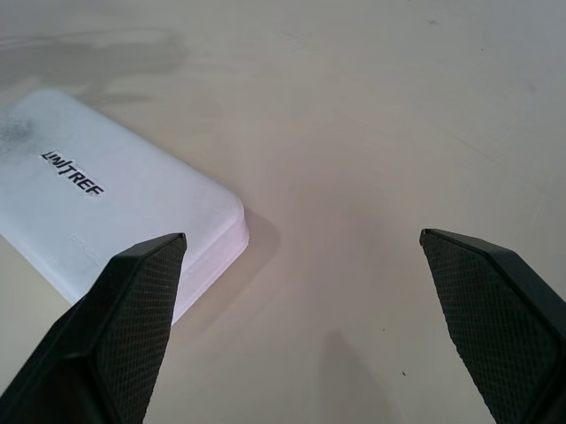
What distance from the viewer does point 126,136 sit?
0.19 meters

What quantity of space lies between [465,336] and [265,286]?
100 mm

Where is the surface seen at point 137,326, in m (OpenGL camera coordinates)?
(-0.028, -0.023, -0.068)

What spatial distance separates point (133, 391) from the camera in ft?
0.22

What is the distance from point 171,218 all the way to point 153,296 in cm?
8.3

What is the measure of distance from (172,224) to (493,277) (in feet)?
0.41

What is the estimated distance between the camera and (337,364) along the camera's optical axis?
0.14 metres

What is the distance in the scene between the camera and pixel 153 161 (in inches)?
7.03

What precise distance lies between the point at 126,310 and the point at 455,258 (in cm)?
7.4

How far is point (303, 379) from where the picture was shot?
0.448 feet

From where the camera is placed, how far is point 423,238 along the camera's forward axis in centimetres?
10.3

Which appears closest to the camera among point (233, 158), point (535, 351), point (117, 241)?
point (535, 351)

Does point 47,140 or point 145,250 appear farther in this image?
point 47,140

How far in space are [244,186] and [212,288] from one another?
6.3cm

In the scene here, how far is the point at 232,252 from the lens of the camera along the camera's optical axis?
166 mm

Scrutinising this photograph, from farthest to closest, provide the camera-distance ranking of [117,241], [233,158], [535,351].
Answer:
[233,158], [117,241], [535,351]

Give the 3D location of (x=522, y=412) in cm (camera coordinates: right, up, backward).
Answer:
(4.4, -3.6, -6.2)

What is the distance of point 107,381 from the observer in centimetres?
5.8

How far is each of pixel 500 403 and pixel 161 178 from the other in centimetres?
15.4

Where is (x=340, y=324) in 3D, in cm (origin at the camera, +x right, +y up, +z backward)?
(2.6, -4.9, -14.9)

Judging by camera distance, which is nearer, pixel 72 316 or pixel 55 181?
pixel 72 316

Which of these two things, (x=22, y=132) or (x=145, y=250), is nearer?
(x=145, y=250)

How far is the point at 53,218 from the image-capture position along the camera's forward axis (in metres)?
0.16
